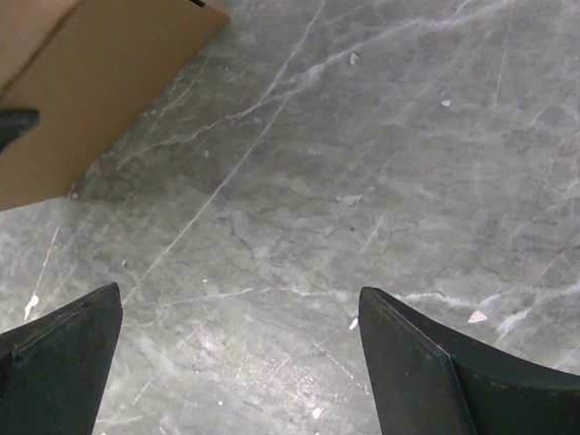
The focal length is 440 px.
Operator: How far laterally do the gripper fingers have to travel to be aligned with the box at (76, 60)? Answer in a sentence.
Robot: In the left-right direction, the box is displaced from the claw by 4 in to the left.
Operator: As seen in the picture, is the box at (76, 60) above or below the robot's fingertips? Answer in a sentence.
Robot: In the picture, the box at (76, 60) is above the robot's fingertips.
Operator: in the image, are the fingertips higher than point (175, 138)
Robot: No.
